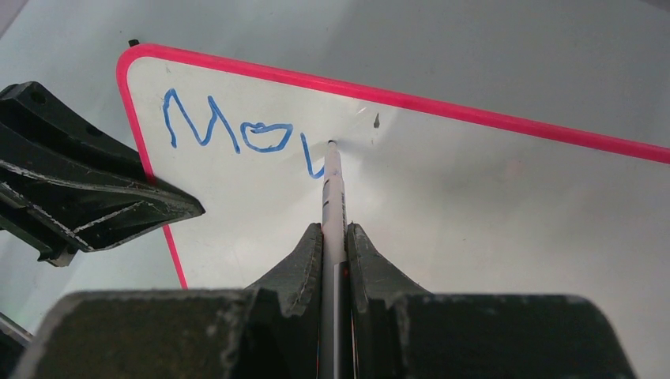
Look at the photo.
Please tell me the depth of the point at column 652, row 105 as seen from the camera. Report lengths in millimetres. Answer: 383 mm.
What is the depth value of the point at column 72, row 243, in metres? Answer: 0.230 m.
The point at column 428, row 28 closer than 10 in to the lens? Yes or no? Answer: No.
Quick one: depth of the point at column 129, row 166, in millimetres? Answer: 230 mm.
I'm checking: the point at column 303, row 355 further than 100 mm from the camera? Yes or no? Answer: No.
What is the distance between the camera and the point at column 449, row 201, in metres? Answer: 0.192 m.
